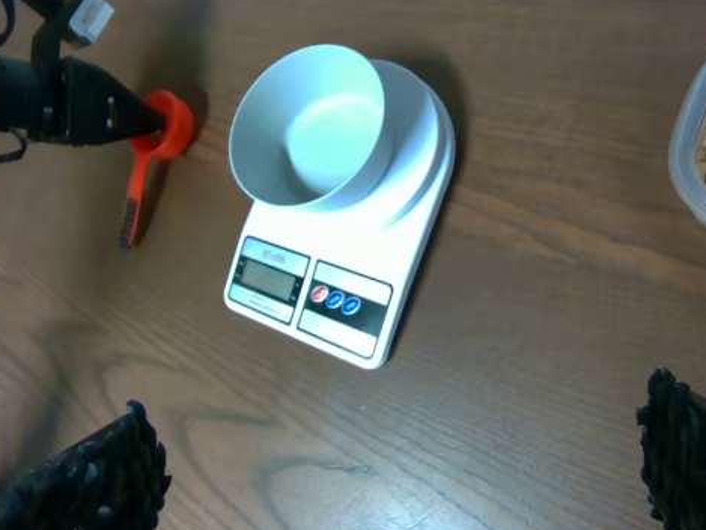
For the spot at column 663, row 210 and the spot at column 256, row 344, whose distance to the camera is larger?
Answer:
The spot at column 256, row 344, by depth.
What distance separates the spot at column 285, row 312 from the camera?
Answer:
The depth is 38cm.
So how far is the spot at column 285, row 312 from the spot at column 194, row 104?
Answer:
That's roughly 26cm.
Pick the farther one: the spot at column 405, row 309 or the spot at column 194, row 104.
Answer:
The spot at column 194, row 104 is deeper.
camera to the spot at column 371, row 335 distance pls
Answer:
Roughly 34cm from the viewpoint.
